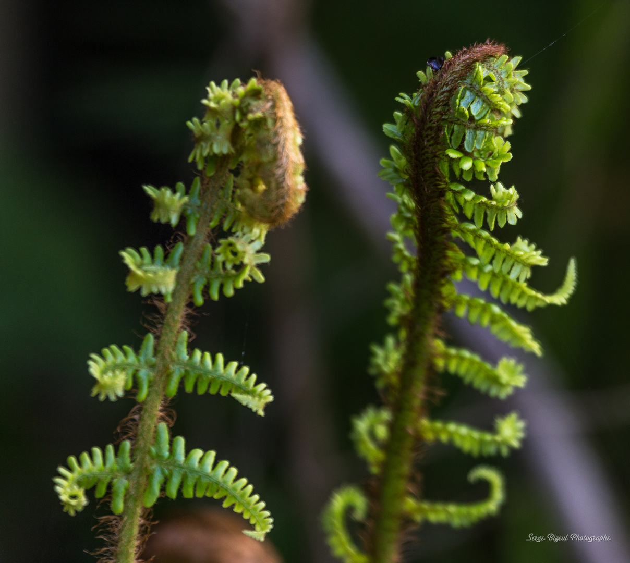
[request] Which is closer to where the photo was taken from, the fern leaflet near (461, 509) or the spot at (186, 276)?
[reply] spot at (186, 276)
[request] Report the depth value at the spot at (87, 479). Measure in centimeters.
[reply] 18.2
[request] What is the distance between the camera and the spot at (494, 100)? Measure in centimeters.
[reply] 16.9
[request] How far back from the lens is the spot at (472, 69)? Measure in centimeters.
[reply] 17.3
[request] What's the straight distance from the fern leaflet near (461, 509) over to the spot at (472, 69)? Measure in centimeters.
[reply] 12.0
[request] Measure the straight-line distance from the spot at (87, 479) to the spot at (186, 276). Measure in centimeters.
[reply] 4.6
